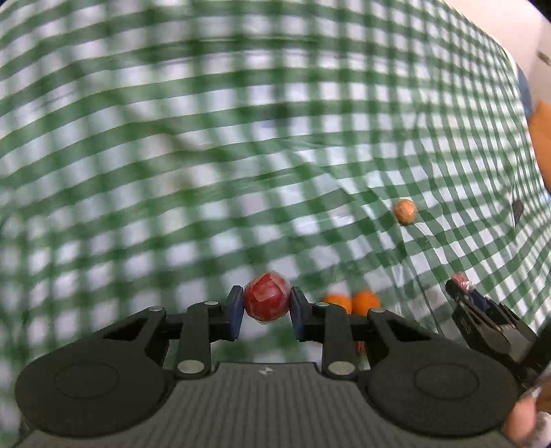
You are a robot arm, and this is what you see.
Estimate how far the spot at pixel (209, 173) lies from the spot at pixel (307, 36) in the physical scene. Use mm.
269 mm
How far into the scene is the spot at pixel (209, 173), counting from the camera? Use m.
0.356 m
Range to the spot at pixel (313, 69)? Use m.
0.352 m
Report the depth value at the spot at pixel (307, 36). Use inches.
12.4 in
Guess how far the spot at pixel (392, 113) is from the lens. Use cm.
42.2 cm
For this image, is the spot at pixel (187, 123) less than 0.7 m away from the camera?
yep
